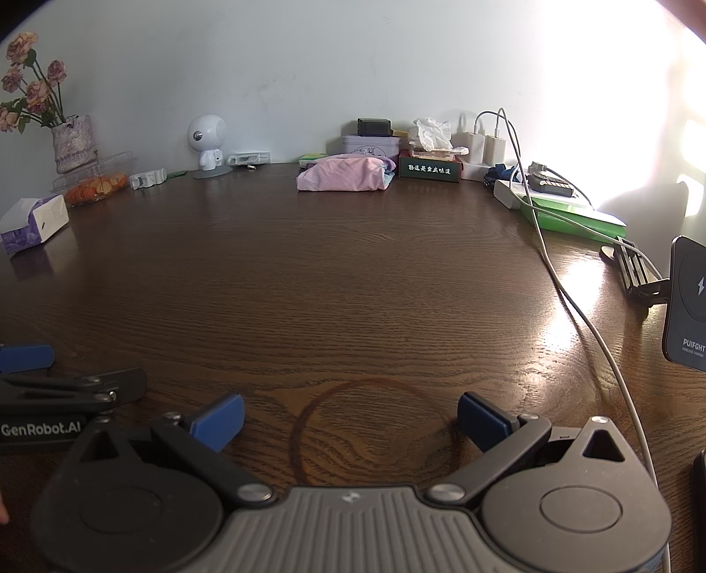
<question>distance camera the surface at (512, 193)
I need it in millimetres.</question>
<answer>From where the picture was taken, the surface at (512, 193) is about 405 mm away.</answer>
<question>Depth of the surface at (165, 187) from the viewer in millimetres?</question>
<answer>The image puts the surface at (165, 187) at a depth of 560 mm.</answer>
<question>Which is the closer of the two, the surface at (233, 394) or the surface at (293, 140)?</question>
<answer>Between the surface at (233, 394) and the surface at (293, 140), the one more in the foreground is the surface at (233, 394).</answer>
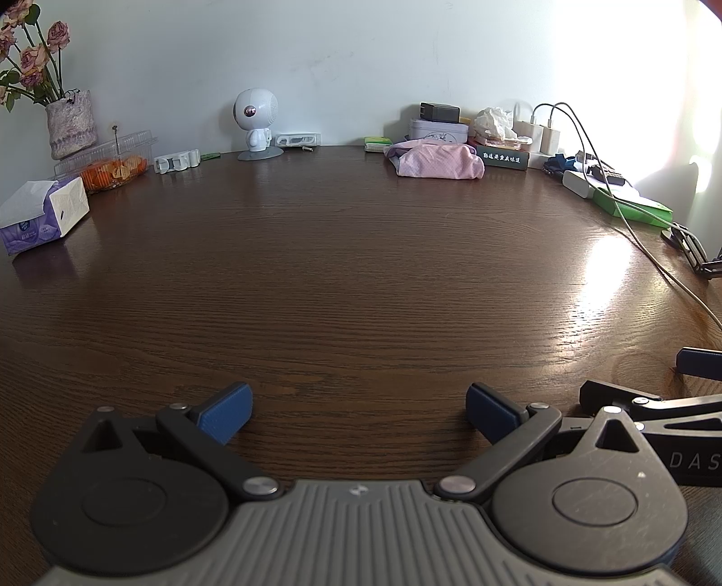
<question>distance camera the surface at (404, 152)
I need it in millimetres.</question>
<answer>From where the picture was taken, the surface at (404, 152) is about 476 mm away.</answer>
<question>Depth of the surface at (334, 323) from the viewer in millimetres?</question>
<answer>The image puts the surface at (334, 323) at a depth of 211 mm.</answer>
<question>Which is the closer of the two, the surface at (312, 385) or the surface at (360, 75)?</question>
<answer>Between the surface at (312, 385) and the surface at (360, 75), the one more in the foreground is the surface at (312, 385).</answer>
